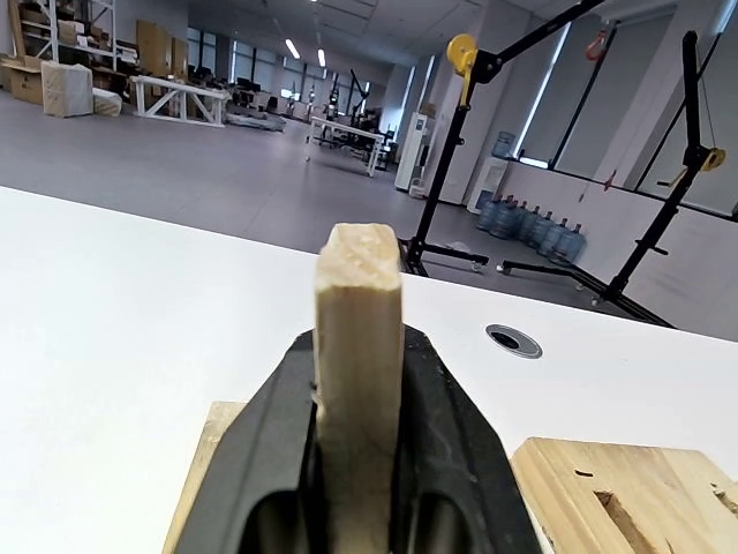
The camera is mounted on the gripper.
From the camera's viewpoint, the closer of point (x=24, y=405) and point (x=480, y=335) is point (x=24, y=405).
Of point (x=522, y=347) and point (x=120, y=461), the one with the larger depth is point (x=522, y=347).
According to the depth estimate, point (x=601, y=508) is 17.2 centimeters from the camera.
